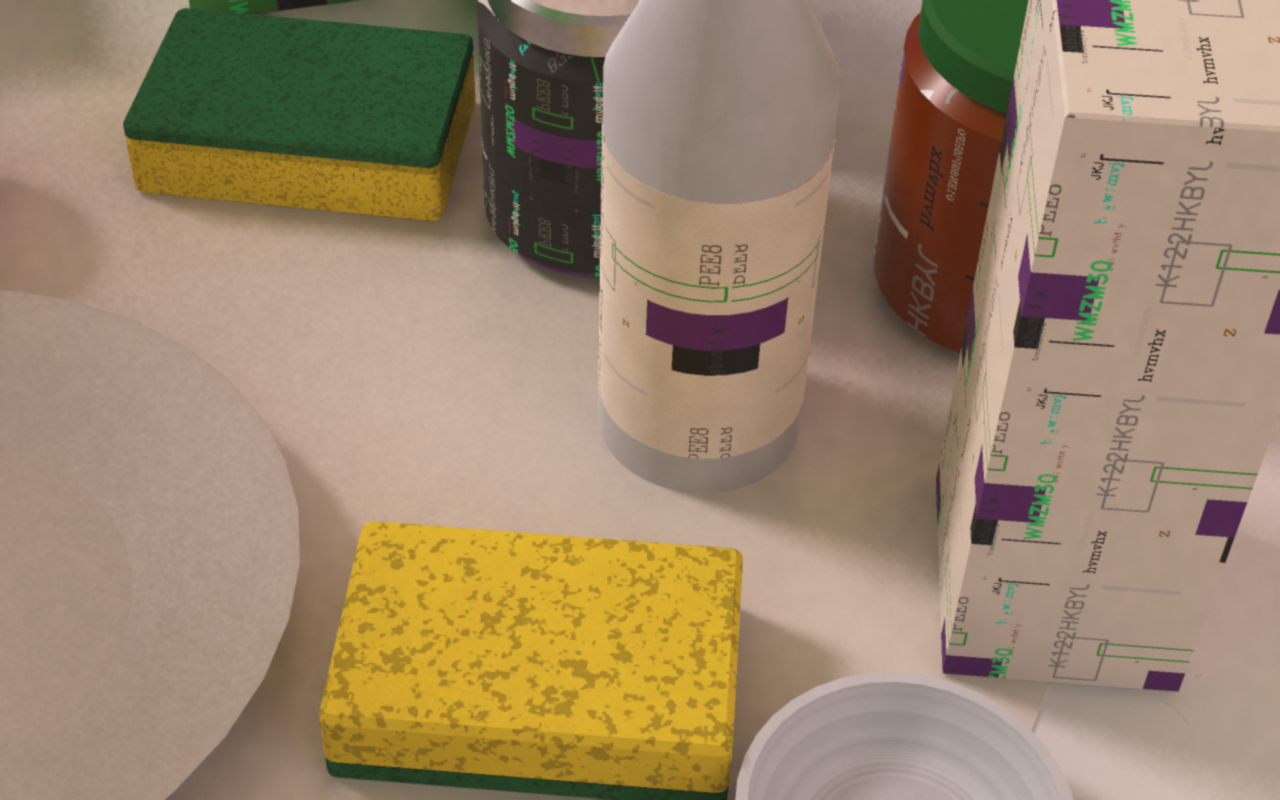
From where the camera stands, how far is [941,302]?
61.9 centimetres

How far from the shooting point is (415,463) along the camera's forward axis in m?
0.598

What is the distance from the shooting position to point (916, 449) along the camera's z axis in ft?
1.991

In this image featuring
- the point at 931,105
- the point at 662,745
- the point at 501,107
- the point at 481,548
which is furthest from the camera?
the point at 501,107

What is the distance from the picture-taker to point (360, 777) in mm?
519

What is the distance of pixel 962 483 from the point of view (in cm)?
53.5

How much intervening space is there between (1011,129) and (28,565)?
0.292 metres

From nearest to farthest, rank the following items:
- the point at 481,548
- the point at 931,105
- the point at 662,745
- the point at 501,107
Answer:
the point at 662,745
the point at 481,548
the point at 931,105
the point at 501,107

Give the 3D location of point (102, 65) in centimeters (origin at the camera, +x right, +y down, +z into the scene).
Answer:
(-19.3, -12.0, 72.9)

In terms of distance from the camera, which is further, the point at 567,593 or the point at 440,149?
the point at 440,149

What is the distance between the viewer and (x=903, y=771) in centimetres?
52.2

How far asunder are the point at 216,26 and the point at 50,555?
0.218 meters

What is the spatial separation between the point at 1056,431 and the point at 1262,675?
12.3 cm

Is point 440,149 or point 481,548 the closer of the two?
point 481,548

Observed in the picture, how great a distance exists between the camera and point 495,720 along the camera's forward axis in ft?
1.652

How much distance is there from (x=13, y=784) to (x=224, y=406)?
0.126 m

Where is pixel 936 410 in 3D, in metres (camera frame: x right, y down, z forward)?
(0.091, 0.003, 0.619)

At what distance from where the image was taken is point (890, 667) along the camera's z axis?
0.550 m

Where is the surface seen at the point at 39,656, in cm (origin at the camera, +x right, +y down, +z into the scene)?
(-16.0, 6.8, 54.1)

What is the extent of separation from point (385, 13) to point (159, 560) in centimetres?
27.4

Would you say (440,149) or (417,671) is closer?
(417,671)

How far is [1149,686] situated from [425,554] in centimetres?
19.8

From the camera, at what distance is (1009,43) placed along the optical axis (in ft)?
1.857
